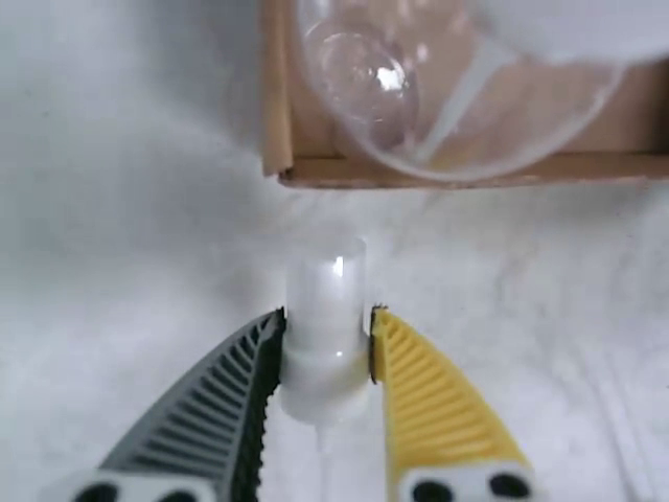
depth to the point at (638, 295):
17.4 cm.
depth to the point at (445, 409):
9.7 cm.
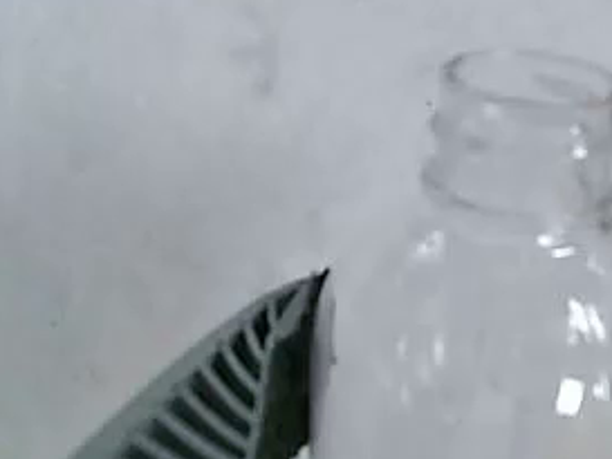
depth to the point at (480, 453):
11.2 cm.
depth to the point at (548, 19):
25.3 cm.
